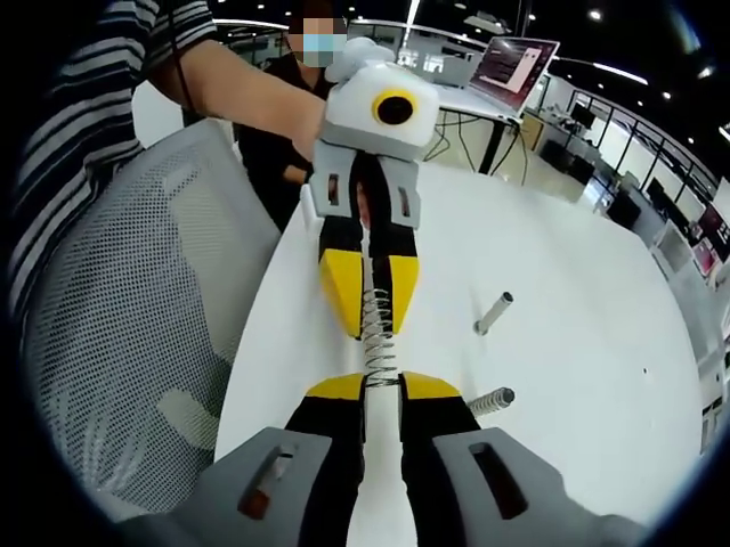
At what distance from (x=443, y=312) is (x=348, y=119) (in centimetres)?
19.4

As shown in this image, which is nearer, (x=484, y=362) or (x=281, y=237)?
(x=484, y=362)

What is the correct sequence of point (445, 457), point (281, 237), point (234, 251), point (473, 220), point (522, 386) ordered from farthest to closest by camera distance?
point (473, 220) → point (281, 237) → point (234, 251) → point (522, 386) → point (445, 457)

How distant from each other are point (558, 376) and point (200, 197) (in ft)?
1.359

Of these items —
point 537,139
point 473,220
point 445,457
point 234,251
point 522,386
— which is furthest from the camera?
point 537,139

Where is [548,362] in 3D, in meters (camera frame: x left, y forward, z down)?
(-0.191, 0.201, 0.103)

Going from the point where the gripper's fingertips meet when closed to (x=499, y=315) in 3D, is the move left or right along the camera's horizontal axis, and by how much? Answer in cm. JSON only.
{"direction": "right", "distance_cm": 10.8}

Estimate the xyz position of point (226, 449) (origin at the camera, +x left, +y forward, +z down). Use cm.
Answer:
(11.8, 12.4, 14.4)

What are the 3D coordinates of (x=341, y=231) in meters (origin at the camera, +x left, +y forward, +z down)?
(0.019, 0.137, -0.022)

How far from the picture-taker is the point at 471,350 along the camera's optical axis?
0.210 m

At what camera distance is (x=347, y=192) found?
147 millimetres

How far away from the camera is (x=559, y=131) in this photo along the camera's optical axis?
9.886 feet

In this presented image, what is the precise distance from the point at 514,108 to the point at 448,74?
474.2cm

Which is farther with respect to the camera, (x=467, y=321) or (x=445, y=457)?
(x=467, y=321)

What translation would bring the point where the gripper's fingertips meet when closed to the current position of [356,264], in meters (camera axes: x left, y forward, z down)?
(0.014, 0.008, -0.064)

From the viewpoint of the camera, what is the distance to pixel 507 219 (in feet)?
1.231

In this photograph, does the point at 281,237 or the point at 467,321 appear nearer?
the point at 467,321

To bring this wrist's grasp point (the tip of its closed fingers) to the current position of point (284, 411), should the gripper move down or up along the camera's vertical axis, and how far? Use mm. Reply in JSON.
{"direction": "down", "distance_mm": 51}

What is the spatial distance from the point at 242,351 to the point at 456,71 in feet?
17.596

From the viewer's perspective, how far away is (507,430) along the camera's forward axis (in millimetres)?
155

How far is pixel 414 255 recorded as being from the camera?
0.500 ft

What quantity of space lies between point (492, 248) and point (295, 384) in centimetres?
29.6

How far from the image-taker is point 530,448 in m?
0.140

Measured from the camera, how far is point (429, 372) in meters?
0.193

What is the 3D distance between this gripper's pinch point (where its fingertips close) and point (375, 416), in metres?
0.066

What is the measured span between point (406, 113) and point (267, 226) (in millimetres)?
214

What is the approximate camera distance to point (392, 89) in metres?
0.116
